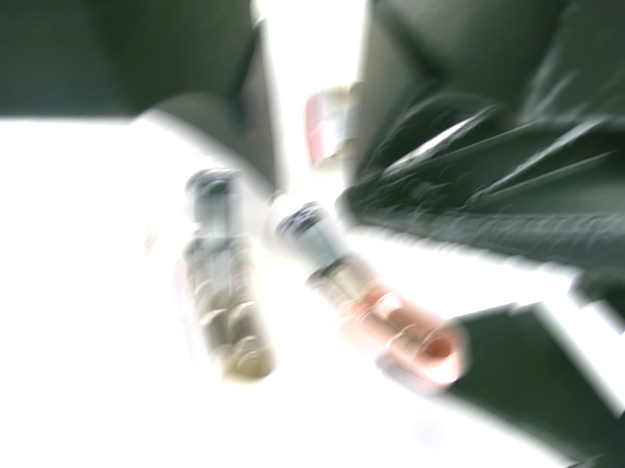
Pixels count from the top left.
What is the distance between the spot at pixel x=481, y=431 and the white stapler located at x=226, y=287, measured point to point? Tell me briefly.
Roughly 20.6 cm.

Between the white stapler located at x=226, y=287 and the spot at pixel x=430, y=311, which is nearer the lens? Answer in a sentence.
The white stapler located at x=226, y=287 is closer.

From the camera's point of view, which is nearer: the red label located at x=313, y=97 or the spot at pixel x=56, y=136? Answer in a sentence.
The spot at pixel x=56, y=136 is nearer the lens.

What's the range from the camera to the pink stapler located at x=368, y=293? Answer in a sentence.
That's 18.3 cm.

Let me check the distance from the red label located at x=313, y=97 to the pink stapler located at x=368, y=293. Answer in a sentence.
It's about 10.3 cm.

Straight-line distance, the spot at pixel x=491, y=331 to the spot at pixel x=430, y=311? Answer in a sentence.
That's roughly 6.5 cm.

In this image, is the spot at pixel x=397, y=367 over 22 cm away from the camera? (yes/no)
No.

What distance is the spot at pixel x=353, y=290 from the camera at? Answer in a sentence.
I'd say 18.3 cm.

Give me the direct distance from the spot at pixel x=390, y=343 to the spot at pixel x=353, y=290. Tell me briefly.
Estimated: 3.1 cm.

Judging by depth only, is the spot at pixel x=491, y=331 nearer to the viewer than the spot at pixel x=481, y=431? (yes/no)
Yes.

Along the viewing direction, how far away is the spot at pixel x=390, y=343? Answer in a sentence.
The spot at pixel x=390, y=343 sits about 16.4 cm away.

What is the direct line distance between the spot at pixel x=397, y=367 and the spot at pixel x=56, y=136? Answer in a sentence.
That's roughly 17.5 cm.

